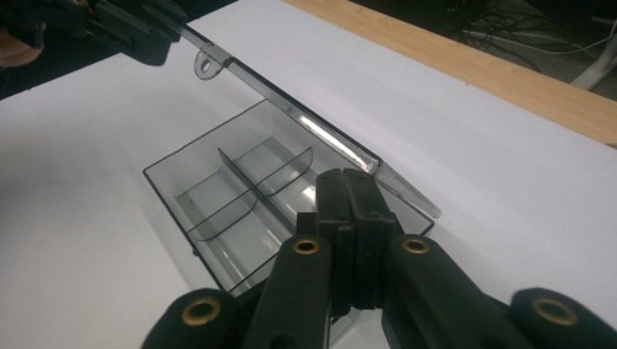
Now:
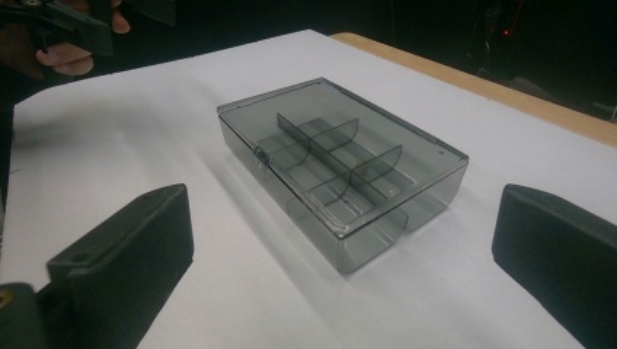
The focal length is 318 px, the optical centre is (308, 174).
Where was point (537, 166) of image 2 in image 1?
[519, 183]
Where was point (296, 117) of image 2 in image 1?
[241, 145]
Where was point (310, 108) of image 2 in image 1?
[258, 129]
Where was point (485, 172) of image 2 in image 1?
[459, 199]
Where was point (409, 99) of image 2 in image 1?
[376, 93]
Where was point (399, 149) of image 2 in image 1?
hidden
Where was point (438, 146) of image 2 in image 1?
[400, 200]
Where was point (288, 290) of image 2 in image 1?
out of view
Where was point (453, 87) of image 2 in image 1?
[426, 69]
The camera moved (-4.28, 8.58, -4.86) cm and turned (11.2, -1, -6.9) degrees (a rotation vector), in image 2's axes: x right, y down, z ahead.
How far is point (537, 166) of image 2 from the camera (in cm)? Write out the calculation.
Match in image 1: (519, 183)
Lens distortion: small
With the camera's turn undone = (519, 183) rotated by (-11.2, 1, 6.9) degrees = (528, 274)
Shift in y = 274 - 166 = 108 px
Pixels from centre = 274 - 174 = 100 px
Depth = (focal length * move down - pixels from centre * move ahead) / shift = (318 * 8.58 - 100 * (-4.86)) / 108 = (2728.44 - (-486)) / 108 = 3214.44 / 108 = 29.8 cm
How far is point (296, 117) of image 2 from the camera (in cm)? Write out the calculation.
Match in image 1: (241, 145)
Lens distortion: small
With the camera's turn undone = (241, 145) rotated by (-11.2, 1, 6.9) degrees = (247, 200)
Shift in y = 200 - 117 = 83 px
Pixels from centre = 200 - 174 = 26 px
Depth = (focal length * move down - pixels from centre * move ahead) / shift = (318 * 8.58 - 26 * (-4.86)) / 83 = (2728.44 - (-126.36)) / 83 = 2854.8 / 83 = 34.4 cm
